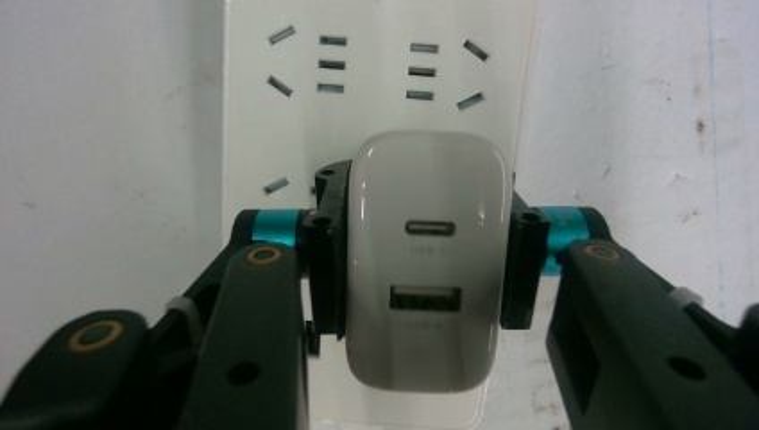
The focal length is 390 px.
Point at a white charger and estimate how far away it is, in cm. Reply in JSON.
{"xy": [430, 176], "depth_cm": 8.4}
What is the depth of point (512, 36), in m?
0.106
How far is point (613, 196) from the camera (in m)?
0.142
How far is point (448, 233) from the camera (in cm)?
8.4
